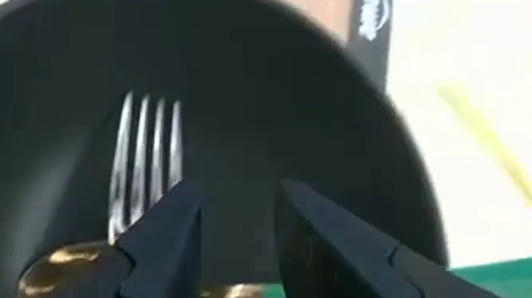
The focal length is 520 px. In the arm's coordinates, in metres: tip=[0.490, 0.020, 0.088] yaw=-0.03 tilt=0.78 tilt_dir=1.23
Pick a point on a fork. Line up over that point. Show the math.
Fork: pixel (144, 163)
Spot straight below the gripper: (150, 259)
Error right in the picture ≈ -0.009 m
Error up in the picture ≈ 0.030 m
Picture right, in the arm's axes = (cos(yaw), sin(yaw)) = (cos(-0.03), sin(-0.03)) = (1.000, -0.030)
Picture up, in the arm's axes = (-sin(yaw), cos(yaw)) = (0.030, 1.000)
Move = error right * picture right + error up * picture up = -0.009 * (1.000, -0.030) + 0.030 * (0.030, 1.000) = (-0.008, 0.030) m
New position = tip + move = (0.490, 0.020) + (-0.008, 0.030) = (0.482, 0.050) m
Distance to move = sqrt((-0.008)^2 + 0.030^2) = 0.031 m
Lined up before moving (within 0.02 m)? 0.031 >= 0.02, so no
